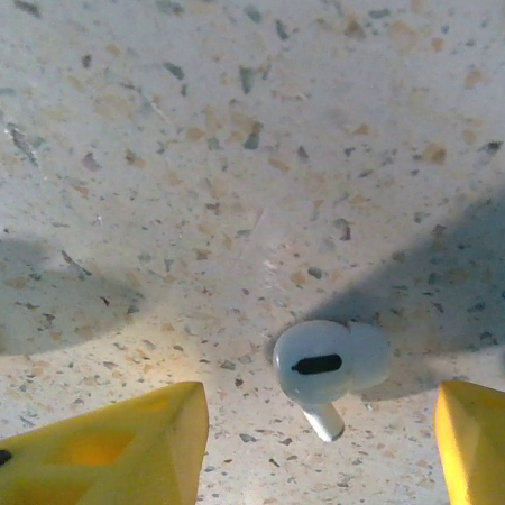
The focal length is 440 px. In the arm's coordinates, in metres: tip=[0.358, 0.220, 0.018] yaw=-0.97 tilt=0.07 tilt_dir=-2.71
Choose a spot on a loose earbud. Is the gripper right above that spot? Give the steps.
Loose earbud: pixel (330, 361)
Spot straight below the gripper: (321, 403)
Offset right in the picture ≈ 0.002 m
Offset up in the picture ≈ 0.017 m
Picture right, in the arm's axes = (cos(yaw), sin(yaw)) = (cos(-0.97), sin(-0.97)) = (0.565, -0.825)
Picture up, in the arm's axes = (-sin(yaw), cos(yaw)) = (0.825, 0.565)
Move = offset right · picture right + offset up · picture up = 0.002 · (0.565, -0.825) + 0.017 · (0.825, 0.565) = (0.015, 0.008) m
Goal = tip + move = (0.358, 0.220) + (0.015, 0.008) = (0.373, 0.228) m
Distance to move = √(0.015² + 0.008²) = 0.017 m
Lined up (within 0.02 m)? 0.017 < 0.02, so yes
